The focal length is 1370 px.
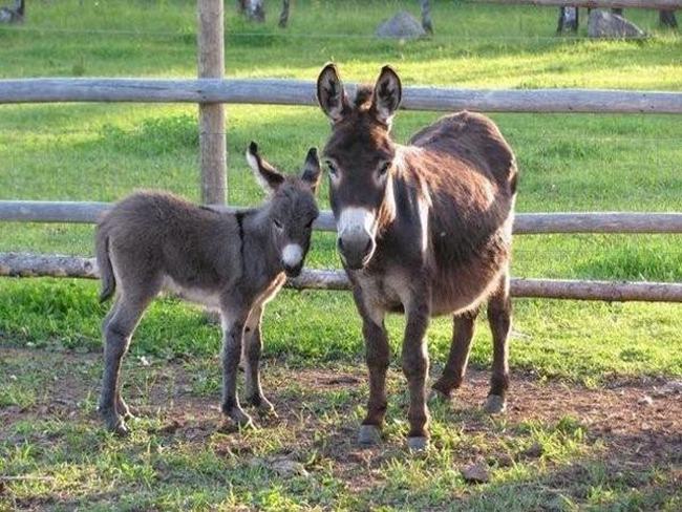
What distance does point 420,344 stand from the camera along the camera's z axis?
244 inches

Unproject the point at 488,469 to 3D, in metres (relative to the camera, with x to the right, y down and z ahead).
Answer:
(0.63, 0.92, 5.87)

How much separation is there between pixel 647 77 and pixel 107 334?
44.2ft

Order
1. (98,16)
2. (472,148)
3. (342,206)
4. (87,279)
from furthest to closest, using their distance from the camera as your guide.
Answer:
(98,16), (87,279), (472,148), (342,206)

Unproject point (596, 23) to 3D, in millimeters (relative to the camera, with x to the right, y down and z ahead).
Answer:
(4793, -4360, 25641)

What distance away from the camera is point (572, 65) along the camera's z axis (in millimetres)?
20109

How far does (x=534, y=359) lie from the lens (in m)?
7.80

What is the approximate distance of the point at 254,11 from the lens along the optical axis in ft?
87.6

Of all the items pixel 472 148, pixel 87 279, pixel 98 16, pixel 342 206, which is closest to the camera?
pixel 342 206

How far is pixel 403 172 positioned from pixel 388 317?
265 cm

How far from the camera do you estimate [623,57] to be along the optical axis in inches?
829

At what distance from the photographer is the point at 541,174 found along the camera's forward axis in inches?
509

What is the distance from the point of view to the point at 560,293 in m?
8.16

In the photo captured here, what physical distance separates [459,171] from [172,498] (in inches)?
89.4

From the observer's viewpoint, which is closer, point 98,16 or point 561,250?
point 561,250

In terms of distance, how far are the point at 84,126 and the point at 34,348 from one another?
8.12 m

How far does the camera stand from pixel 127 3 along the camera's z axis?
27.2m

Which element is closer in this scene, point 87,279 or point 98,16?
point 87,279

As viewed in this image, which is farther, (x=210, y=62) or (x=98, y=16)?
(x=98, y=16)

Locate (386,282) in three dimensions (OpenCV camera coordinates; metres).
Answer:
(0.21, 0.12, 6.18)

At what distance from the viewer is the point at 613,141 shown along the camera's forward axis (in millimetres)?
14516

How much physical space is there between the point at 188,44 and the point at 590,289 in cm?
1573

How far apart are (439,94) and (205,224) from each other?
1.79m
